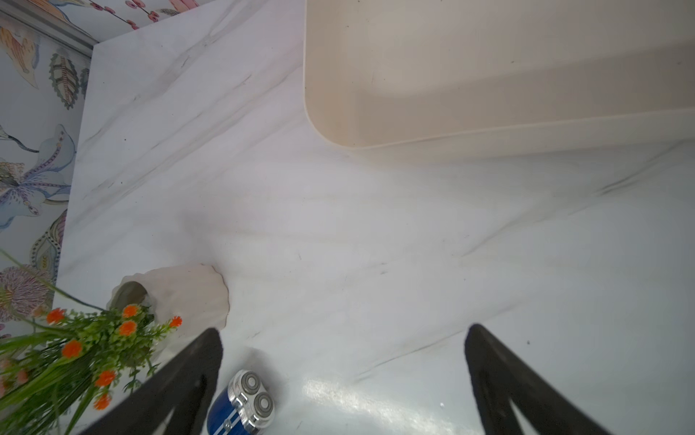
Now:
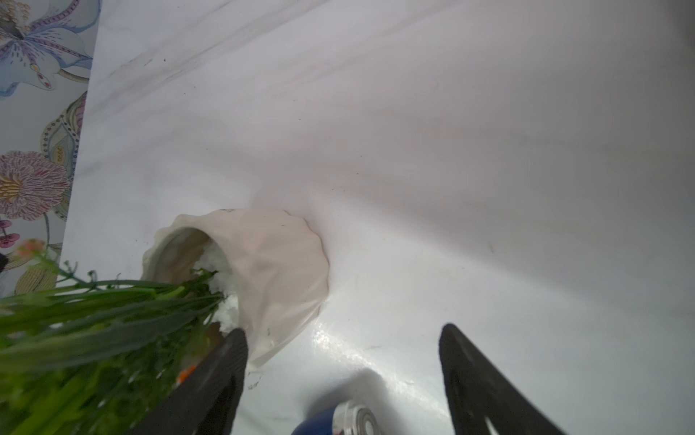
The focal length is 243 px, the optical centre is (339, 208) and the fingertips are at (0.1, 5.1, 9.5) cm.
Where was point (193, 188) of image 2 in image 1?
[143, 262]
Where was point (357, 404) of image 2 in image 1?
[244, 370]
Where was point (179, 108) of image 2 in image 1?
[133, 212]
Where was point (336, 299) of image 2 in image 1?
[233, 310]
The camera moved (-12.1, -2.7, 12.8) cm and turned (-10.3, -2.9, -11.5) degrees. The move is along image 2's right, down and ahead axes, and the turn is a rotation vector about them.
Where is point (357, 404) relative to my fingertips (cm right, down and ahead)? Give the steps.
Same point in image 1: (244, 370)
Lens distortion: small
Corrected for the turn = (244, 370) rotated by (10.3, 2.9, 11.5) degrees = (242, 293)
Disparity in x = 242 − 357 = -115 px
Pixels from centre = 242 − 339 = -97 px
Depth = (focal length × move right − pixels from centre × move ahead) ÷ disparity = (243 × (-12.1) − (-97) × 12.8) ÷ (-115) = (-2940.3 − (-1241.6)) ÷ (-115) = -1698.7 ÷ (-115) = 14.8 cm
Right of the camera ≈ 1.1 cm
Down from the camera ≈ 11.1 cm
From the fingertips = (right, down, depth) − fingertips = (1.1, 11.1, 14.8) − (0.1, 5.1, 9.5) = (1.0, 6.0, 5.3) cm
Between the fingers? no
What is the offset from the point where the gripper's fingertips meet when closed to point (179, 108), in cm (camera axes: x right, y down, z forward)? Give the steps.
Same point in image 1: (133, 212)
Lens distortion: small
Corrected for the turn = (133, 212) rotated by (10.3, 2.9, 11.5) degrees = (155, 129)
Disparity in x = 155 − 179 = -24 px
Pixels from centre = 155 − 339 = -184 px
Depth = (focal length × move right − pixels from centre × move ahead) ÷ disparity = (243 × (-12.1) − (-184) × 12.8) ÷ (-24) = (-2940.3 − (-2355.2)) ÷ (-24) = -585.1 ÷ (-24) = 24.4 cm
Right of the camera ≈ -16.0 cm
Down from the camera ≈ -9.4 cm
From the fingertips = (right, down, depth) − fingertips = (-16.0, -9.4, 24.4) − (0.1, 5.1, 9.5) = (-16.1, -14.5, 14.9) cm
Between the fingers? no
